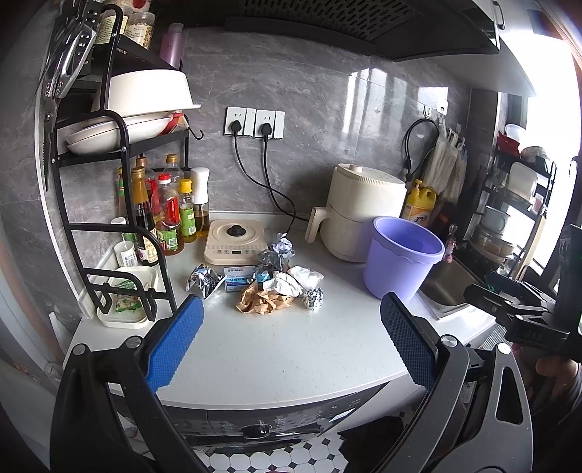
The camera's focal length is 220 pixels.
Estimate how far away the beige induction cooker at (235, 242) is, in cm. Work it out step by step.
Real span ~ 16.9 cm
Opposite edges: (206, 242), (266, 242)
Span in pixels = 266 - 206 = 60 px
Depth = focal length * real span / span in pixels = 220 * 16.9 / 60 = 62.0 cm
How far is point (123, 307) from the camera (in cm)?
33.5
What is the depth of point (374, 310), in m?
0.477
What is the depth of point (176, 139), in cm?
44.3
